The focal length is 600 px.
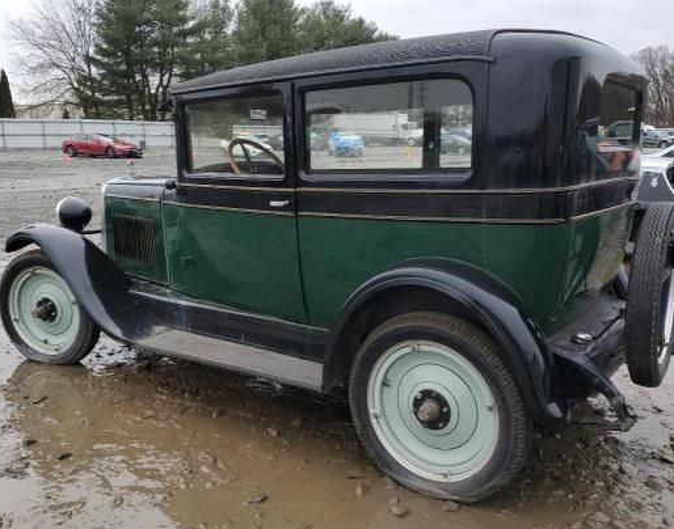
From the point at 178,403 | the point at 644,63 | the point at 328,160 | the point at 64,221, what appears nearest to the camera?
the point at 328,160

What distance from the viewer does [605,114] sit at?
2.88 meters

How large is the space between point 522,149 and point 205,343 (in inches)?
82.0

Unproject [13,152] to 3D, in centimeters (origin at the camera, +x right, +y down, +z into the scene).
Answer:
(-1669, -579, 3139)

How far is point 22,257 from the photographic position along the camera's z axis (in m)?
4.19

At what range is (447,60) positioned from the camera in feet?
8.29

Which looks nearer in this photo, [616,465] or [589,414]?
[616,465]

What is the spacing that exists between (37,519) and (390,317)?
173 centimetres

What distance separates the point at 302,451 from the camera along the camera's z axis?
309 cm

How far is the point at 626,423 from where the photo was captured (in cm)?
251

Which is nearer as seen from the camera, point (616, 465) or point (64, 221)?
point (616, 465)

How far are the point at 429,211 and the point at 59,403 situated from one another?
2.52m

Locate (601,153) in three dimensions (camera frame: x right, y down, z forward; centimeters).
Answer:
(124, -52, 281)

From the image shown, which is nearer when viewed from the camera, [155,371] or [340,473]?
[340,473]

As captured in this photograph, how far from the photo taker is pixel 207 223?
11.6 ft

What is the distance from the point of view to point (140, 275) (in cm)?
416

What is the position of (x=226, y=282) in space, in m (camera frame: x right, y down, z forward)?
(-0.65, 0.10, 3.53)

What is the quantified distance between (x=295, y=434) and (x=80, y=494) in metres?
1.09

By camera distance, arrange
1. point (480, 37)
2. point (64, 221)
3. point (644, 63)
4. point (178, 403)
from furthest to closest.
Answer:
point (644, 63), point (64, 221), point (178, 403), point (480, 37)

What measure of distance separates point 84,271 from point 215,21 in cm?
4486

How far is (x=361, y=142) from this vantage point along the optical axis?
9.46 feet

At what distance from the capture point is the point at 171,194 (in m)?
3.79

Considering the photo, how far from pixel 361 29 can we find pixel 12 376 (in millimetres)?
48769
